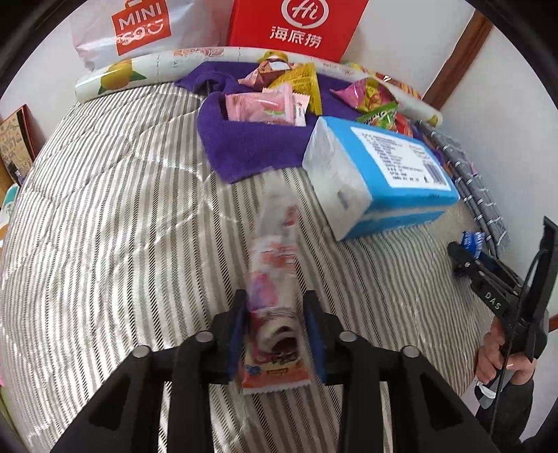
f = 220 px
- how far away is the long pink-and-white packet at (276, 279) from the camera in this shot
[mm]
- Roughly 115 millimetres.
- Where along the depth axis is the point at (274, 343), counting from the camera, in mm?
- Roughly 102 millimetres.
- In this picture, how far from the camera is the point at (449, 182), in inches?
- Roughly 6.5 inches.
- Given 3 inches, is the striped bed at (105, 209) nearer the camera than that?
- No.
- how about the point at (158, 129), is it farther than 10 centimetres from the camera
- Yes.
